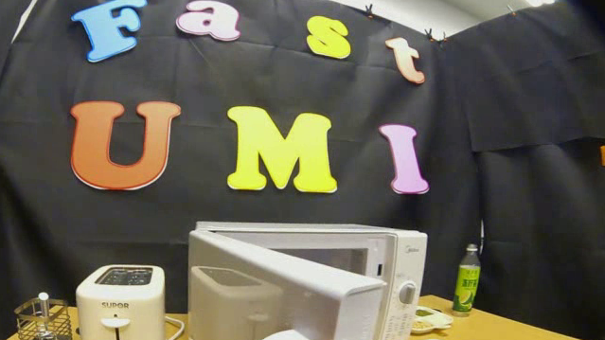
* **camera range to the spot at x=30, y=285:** 49.3 cm
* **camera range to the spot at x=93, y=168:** 66.6 cm
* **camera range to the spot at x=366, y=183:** 101.5 cm
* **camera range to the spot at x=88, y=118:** 68.7 cm
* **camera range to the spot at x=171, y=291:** 68.7 cm
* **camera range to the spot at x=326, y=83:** 105.8 cm
